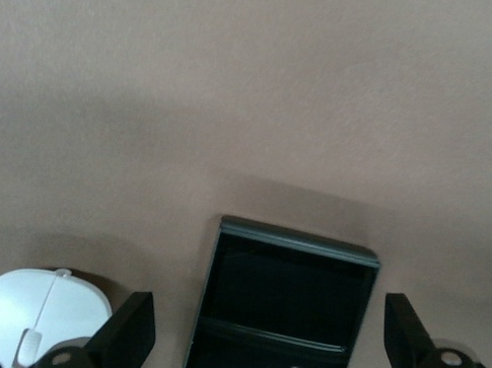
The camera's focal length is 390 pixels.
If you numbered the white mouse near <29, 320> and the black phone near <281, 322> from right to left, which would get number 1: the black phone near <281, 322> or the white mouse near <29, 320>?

the black phone

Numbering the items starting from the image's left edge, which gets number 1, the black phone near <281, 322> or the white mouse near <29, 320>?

the white mouse

